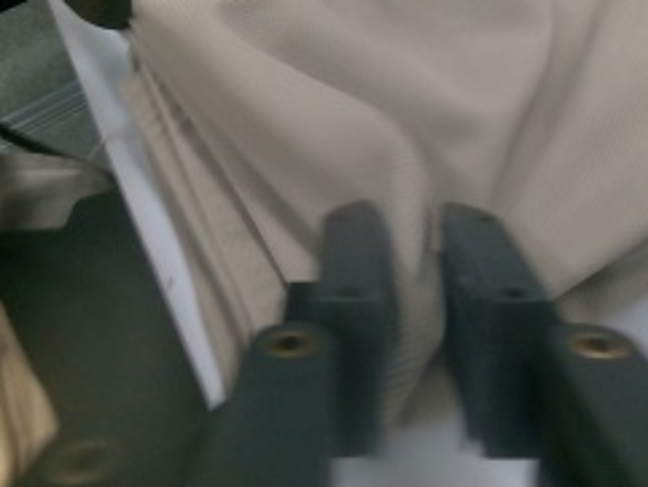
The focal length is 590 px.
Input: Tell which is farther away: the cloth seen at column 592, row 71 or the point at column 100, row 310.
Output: I'd go with the point at column 100, row 310.
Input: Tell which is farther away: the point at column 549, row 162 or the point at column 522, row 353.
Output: I'd go with the point at column 549, row 162.
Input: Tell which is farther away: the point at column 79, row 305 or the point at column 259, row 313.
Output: I'd go with the point at column 79, row 305.
